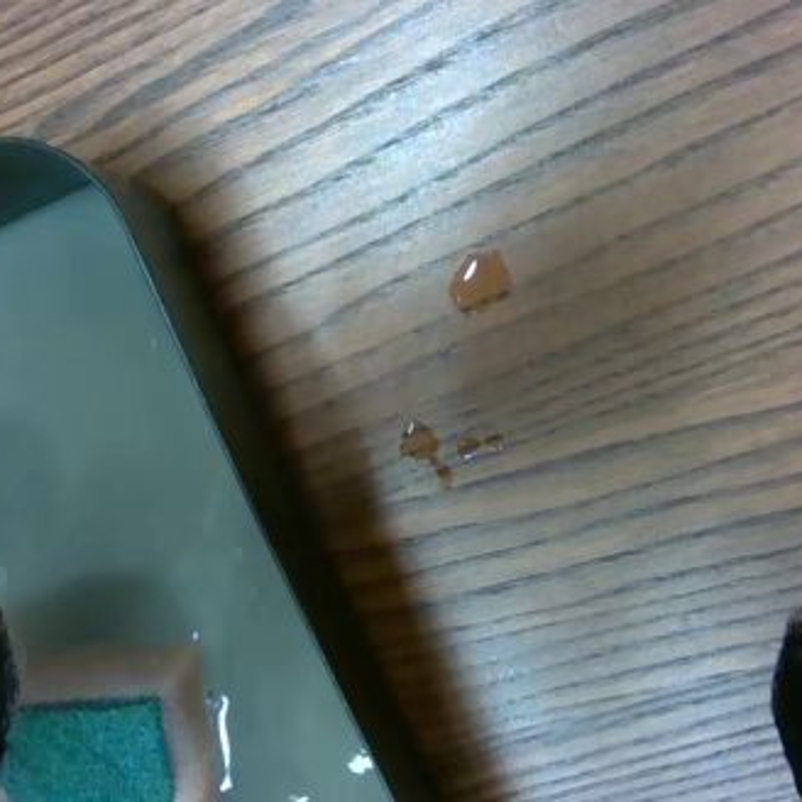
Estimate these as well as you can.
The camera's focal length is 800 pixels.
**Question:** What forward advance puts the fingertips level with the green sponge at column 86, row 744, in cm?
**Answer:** 6.4 cm.

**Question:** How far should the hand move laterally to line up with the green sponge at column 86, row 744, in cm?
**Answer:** Left 7.5 cm.

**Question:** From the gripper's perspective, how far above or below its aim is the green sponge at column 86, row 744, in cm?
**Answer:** Down 9.5 cm.

